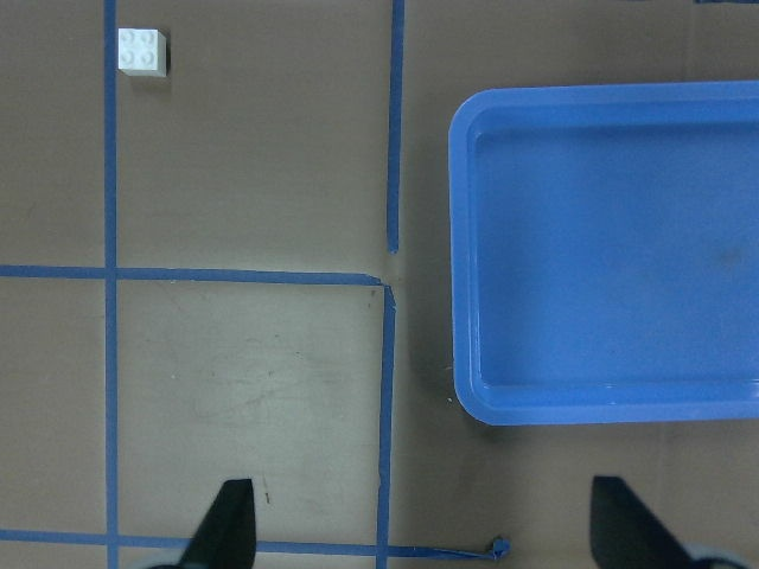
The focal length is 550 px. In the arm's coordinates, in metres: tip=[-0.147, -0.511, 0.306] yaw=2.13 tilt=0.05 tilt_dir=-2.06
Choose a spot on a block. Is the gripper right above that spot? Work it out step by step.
Block: at (140, 46)
Going straight down, the gripper lands at: (405, 329)
Offset right in the picture: about -0.214 m
Offset up in the picture: about 0.233 m
Picture right, in the arm's axes = (cos(yaw), sin(yaw)) = (cos(2.13), sin(2.13)) = (-0.531, 0.848)
Picture up, in the arm's axes = (-sin(yaw), cos(yaw)) = (-0.848, -0.531)
Move = offset right * picture right + offset up * picture up = -0.214 * (-0.531, 0.848) + 0.233 * (-0.848, -0.531) = (-0.084, -0.305) m
New position = tip + move = (-0.147, -0.511) + (-0.084, -0.305) = (-0.231, -0.816) m
Distance to move = sqrt((-0.084)^2 + (-0.305)^2) = 0.316 m
Lined up (within 0.02 m)? 0.316 >= 0.02, so no
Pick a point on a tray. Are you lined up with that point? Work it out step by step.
Tray: at (605, 200)
Going straight down, the gripper lands at: (405, 329)
Offset right in the picture: about 0.166 m
Offset up in the picture: about 0.107 m
Picture right, in the arm's axes = (cos(yaw), sin(yaw)) = (cos(2.13), sin(2.13)) = (-0.531, 0.848)
Picture up, in the arm's axes = (-sin(yaw), cos(yaw)) = (-0.848, -0.531)
Move = offset right * picture right + offset up * picture up = 0.166 * (-0.531, 0.848) + 0.107 * (-0.848, -0.531) = (-0.179, 0.084) m
New position = tip + move = (-0.147, -0.511) + (-0.179, 0.084) = (-0.326, -0.427) m
Distance to move = sqrt((-0.179)^2 + 0.084^2) = 0.198 m
Lined up (within 0.02 m)? 0.198 >= 0.02, so no
